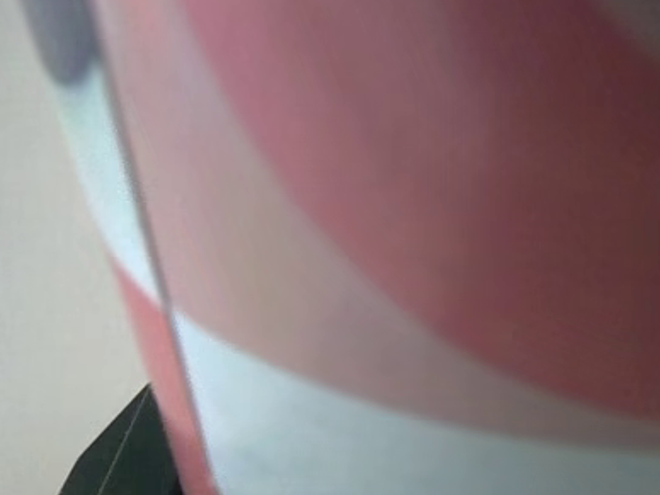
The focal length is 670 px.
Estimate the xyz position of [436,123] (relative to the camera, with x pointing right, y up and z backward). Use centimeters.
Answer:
(0.7, 0.9, -4.6)

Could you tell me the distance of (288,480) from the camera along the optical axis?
0.202ft

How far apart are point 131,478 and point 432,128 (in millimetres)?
46

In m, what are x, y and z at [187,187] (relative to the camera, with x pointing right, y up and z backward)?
(-0.011, 0.005, -0.055)

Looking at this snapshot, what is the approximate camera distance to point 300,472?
0.060 m

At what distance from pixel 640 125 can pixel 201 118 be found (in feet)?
0.105

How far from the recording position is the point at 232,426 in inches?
2.44

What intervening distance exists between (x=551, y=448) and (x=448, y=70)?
3.2 cm

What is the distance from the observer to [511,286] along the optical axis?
1.95 inches

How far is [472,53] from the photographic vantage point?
0.044 metres

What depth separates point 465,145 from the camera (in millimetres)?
47

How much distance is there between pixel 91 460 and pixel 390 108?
1.92 inches

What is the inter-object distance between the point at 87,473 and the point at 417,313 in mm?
40

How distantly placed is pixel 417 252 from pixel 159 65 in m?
0.024

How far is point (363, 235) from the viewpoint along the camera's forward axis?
0.051 m

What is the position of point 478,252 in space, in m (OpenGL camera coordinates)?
(0.011, 0.000, -0.049)

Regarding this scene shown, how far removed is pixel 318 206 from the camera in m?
0.051

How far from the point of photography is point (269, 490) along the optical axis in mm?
63
